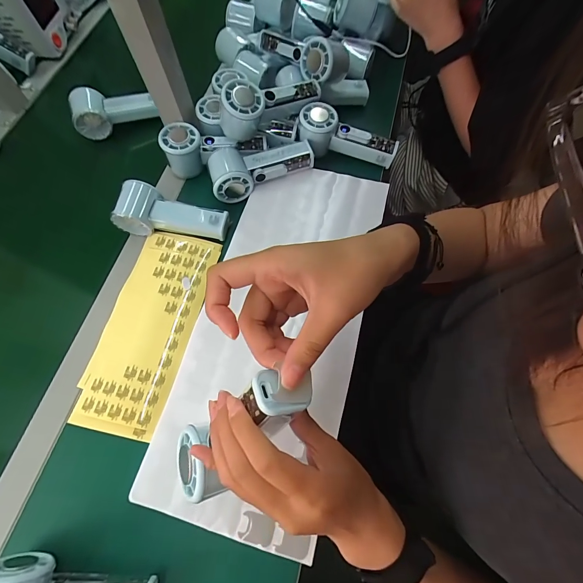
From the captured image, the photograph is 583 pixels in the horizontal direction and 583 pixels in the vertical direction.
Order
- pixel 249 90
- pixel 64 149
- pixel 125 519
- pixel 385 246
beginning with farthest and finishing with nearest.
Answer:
pixel 64 149, pixel 249 90, pixel 125 519, pixel 385 246

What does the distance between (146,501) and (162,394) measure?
0.107 meters

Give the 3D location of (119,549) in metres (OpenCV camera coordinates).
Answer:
(-0.179, 0.267, 0.328)

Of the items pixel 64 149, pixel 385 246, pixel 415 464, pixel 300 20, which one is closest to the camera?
pixel 385 246

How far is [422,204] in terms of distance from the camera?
0.739 meters

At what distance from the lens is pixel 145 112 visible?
515 mm

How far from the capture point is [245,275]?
0.650ft

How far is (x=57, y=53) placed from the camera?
23.22 inches

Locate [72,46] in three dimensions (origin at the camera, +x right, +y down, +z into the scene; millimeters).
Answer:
(-426, -477, 615)

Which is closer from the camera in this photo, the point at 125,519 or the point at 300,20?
the point at 125,519

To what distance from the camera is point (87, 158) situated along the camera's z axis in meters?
0.756

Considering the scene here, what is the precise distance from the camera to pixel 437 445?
28.6cm

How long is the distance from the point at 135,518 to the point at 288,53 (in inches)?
26.41

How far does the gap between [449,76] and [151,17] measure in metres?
0.453

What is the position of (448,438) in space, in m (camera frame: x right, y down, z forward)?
(0.135, 0.127, 0.272)

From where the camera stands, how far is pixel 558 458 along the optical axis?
0.639 feet

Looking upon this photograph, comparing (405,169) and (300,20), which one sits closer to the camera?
(300,20)

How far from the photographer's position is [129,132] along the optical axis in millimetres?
545

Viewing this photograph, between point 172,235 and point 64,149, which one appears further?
point 64,149

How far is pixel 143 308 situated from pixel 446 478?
0.377 metres

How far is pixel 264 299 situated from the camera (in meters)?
0.216

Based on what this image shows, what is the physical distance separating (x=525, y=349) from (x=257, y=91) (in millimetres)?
429

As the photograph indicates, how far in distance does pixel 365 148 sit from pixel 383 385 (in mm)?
380
